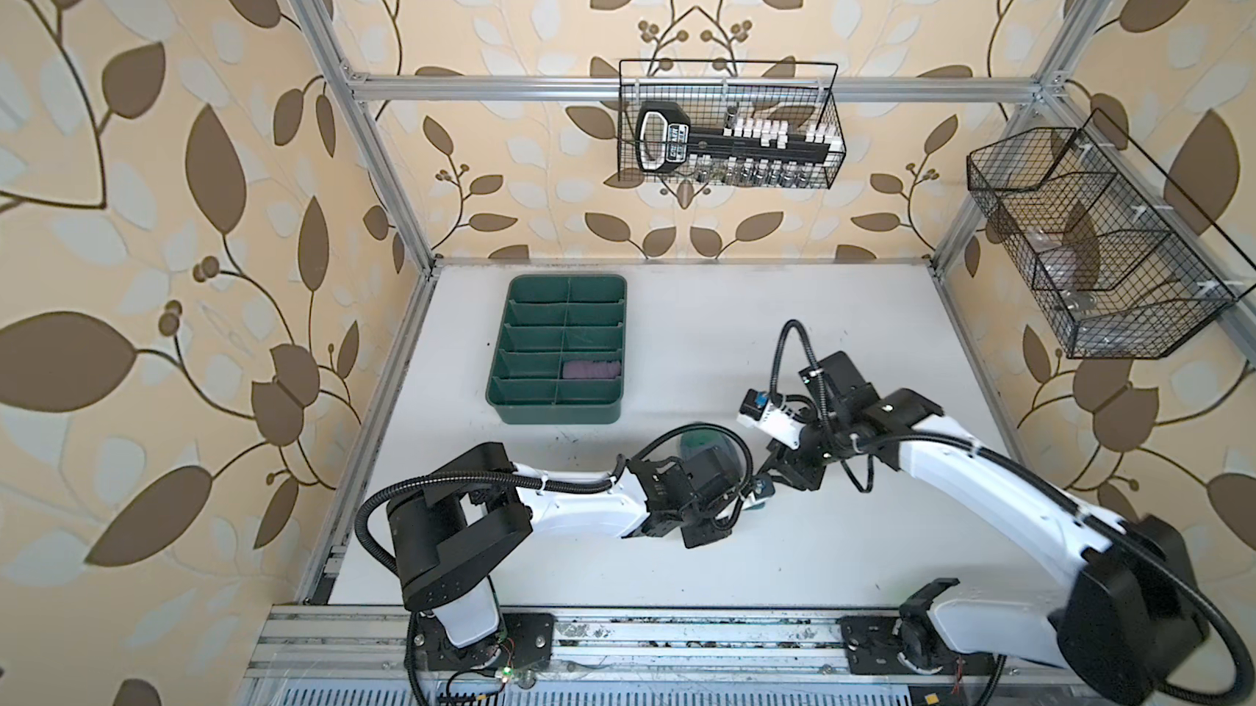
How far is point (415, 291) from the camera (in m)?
1.24
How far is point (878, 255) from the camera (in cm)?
124.6
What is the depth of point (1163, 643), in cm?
40.2
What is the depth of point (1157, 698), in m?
0.40
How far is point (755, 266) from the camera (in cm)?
122.0
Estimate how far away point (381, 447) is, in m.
0.96
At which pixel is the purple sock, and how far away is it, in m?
(575, 369), 0.982 m
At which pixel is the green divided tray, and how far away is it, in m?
(561, 318), 1.048 m
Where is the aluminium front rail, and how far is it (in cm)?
(294, 643), 76.6 cm
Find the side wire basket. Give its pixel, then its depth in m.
(1124, 265), 0.737 m
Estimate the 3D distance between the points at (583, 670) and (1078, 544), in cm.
60.4
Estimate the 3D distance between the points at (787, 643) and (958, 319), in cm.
77.9
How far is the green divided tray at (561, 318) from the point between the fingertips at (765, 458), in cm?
46.6
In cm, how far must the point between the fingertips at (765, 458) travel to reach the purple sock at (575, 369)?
37.0
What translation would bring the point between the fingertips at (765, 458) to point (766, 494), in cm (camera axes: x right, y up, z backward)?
-1.5, -2.9, 7.8
